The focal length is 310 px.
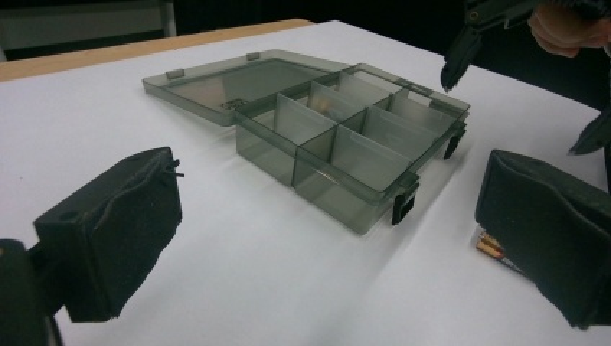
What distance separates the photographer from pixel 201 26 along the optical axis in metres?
2.140

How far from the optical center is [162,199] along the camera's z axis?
7.8cm

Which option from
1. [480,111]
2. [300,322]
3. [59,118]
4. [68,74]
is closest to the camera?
[300,322]

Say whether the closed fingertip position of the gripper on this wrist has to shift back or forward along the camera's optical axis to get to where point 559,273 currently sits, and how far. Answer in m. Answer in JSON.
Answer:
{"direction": "back", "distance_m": 0.044}

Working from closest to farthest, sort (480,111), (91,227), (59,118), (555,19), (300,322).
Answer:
(91,227) < (300,322) < (555,19) < (59,118) < (480,111)

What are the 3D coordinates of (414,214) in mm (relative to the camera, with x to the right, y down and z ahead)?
(83, 31, 238)

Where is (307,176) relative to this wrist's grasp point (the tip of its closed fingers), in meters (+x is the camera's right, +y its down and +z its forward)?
(-0.009, 0.000, 0.108)

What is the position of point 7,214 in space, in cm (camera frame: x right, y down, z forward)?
(-17.6, 2.4, 18.3)

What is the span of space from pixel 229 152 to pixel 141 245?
198 millimetres

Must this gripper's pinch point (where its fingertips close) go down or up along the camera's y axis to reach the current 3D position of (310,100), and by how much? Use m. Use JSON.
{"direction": "up", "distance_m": 0.074}

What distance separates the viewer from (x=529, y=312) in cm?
18.6

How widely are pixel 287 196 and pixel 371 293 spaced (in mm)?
90

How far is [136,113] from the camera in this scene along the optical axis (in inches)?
11.37

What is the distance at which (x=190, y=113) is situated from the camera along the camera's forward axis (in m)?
0.303

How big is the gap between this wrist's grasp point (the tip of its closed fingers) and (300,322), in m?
0.090

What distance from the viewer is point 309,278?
18.1 cm

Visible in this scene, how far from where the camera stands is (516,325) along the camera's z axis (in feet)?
0.583

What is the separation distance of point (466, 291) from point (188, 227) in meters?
0.177

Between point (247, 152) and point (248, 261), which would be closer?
point (248, 261)

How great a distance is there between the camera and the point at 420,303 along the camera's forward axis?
179 millimetres

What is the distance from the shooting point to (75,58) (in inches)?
15.39

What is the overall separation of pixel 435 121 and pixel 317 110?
0.112 m

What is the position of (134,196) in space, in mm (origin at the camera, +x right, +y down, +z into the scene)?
(-37, 5, 68)

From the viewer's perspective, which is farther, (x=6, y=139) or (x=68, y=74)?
(x=68, y=74)

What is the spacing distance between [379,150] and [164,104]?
0.215 meters

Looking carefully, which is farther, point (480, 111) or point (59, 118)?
point (480, 111)

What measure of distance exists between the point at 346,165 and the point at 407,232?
69mm
